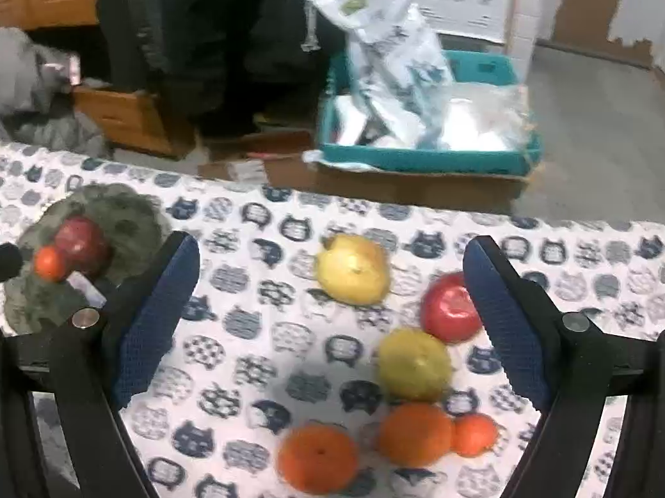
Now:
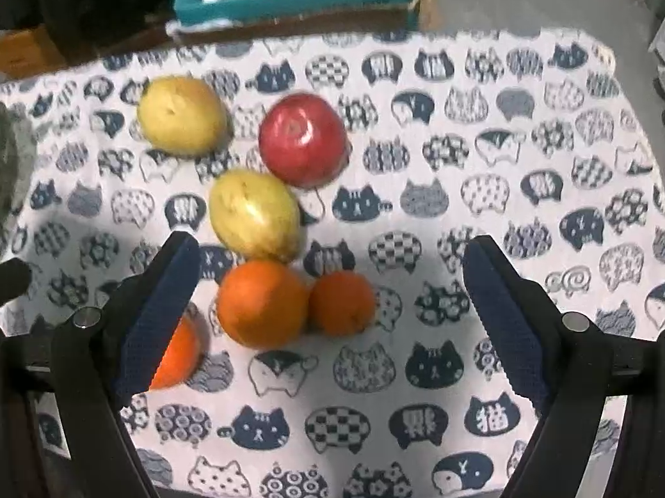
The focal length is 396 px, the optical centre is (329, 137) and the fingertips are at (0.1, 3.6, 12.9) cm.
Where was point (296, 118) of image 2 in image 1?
[460, 295]
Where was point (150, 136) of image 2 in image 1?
[325, 284]
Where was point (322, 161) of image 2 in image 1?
[472, 329]
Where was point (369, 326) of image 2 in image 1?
[484, 451]
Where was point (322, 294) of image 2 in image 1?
[457, 428]
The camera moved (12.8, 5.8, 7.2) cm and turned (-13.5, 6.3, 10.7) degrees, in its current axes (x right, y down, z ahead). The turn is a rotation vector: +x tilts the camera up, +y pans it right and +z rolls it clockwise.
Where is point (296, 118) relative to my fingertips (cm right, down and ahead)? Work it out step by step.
Match in image 1: (460, 295)
Lens distortion: too large to triangulate
Depth ≈ 29.6 cm
Right of the camera = (x - centre x) × depth / focal length = (296 - 329) × 29.6 / 396 = -2.5 cm
Down from the camera = (y - centre y) × depth / focal length = (118 - 137) × 29.6 / 396 = -1.4 cm
Offset = (right, down, depth) - fingertips = (-2.5, -1.4, 29.6) - (0.1, 3.6, 12.9) = (-2.6, -5.0, 16.7) cm
Would the fingertips close on that exact spot? no
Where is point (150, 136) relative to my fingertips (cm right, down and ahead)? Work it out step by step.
Match in image 1: (325, 284)
Lens distortion: too large to triangulate
Depth ≈ 31.1 cm
Right of the camera ≈ -15.1 cm
Down from the camera ≈ -0.1 cm
Offset = (right, down, depth) - fingertips = (-15.1, -0.1, 31.1) - (0.1, 3.6, 12.9) = (-15.2, -3.7, 18.2) cm
Would the fingertips close on that exact spot? no
